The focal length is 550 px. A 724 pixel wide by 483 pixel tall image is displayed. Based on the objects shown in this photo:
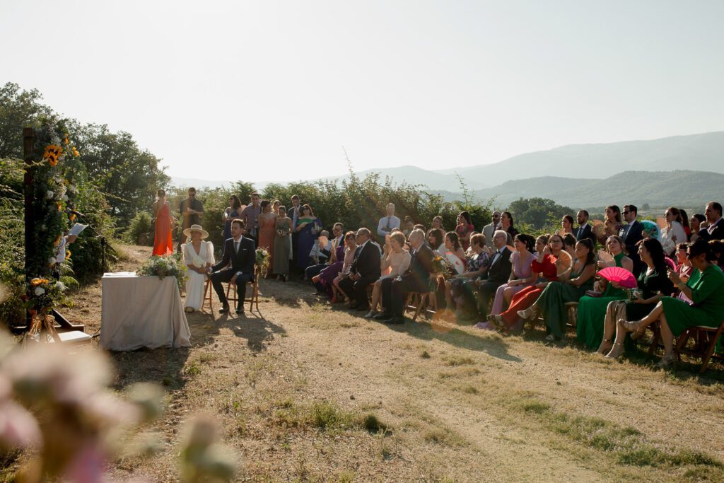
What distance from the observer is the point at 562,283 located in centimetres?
877

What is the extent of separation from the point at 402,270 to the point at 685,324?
15.6 feet

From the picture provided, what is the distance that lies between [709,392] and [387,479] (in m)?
3.95

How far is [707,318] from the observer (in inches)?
267

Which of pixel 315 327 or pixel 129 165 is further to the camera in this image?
pixel 129 165

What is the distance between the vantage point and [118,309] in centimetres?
708

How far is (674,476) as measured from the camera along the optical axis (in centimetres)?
404

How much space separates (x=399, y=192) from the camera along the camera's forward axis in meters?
16.2

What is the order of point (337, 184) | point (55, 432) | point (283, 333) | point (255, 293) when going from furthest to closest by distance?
point (337, 184) > point (255, 293) > point (283, 333) > point (55, 432)

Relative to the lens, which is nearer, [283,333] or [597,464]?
[597,464]

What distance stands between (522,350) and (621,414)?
8.50 ft

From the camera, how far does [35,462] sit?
19.0 inches

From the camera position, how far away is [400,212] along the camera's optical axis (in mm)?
16172

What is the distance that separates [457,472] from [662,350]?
4795mm

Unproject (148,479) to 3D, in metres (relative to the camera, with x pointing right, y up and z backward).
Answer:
(-0.23, -0.25, -0.59)

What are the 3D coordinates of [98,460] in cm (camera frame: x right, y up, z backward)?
(-23, -19, -47)

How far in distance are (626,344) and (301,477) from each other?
531 centimetres

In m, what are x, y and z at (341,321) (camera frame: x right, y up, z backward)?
(-0.35, -1.39, -9.65)

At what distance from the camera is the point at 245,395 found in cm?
555

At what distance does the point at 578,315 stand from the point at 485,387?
295cm

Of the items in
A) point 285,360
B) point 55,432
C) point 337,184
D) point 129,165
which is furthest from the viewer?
point 129,165

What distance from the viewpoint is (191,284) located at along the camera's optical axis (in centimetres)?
1013

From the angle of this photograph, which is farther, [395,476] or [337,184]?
[337,184]
